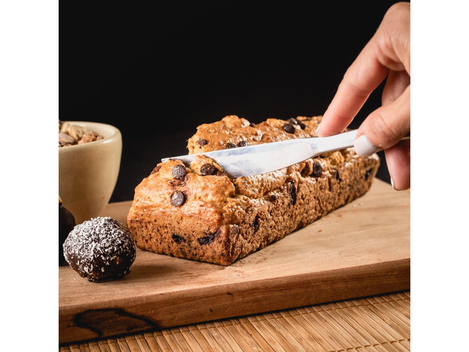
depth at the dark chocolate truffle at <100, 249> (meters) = 0.387
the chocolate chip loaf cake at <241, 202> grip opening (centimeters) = 8.5
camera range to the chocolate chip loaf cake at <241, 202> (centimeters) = 42.3
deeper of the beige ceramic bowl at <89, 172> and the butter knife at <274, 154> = beige ceramic bowl
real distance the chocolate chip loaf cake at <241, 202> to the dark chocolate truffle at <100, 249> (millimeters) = 91
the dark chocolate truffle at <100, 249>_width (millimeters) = 36
